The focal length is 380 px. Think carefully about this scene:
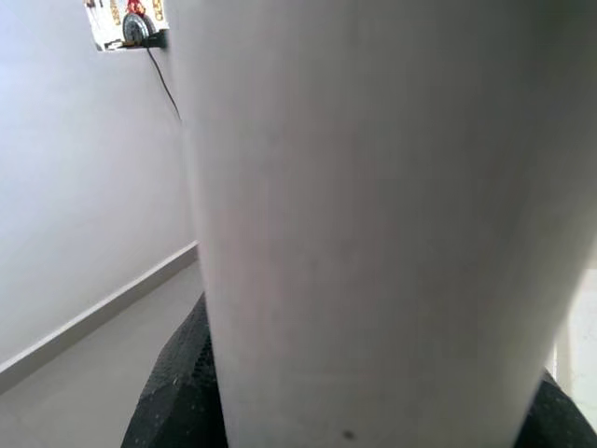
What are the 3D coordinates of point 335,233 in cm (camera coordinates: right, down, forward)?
(0.5, 0.1, 5.7)

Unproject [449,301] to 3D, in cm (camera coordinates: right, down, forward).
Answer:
(2.2, 1.2, 5.7)

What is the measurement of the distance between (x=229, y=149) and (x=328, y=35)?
2.2 centimetres

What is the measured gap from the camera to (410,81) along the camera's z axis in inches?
2.12

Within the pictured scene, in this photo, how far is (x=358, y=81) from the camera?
5.4cm

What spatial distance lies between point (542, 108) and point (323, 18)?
0.111 feet

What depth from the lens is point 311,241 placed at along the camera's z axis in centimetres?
5.8

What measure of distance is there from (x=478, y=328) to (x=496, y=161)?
0.082ft

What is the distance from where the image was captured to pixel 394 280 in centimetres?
5.7

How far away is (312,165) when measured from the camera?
0.056 meters

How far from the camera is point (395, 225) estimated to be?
0.056 m

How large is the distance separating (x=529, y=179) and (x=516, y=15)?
0.023m

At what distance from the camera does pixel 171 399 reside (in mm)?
61

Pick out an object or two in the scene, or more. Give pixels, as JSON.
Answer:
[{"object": "white wall", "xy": [85, 187]}]

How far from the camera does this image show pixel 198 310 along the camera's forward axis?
0.074 m
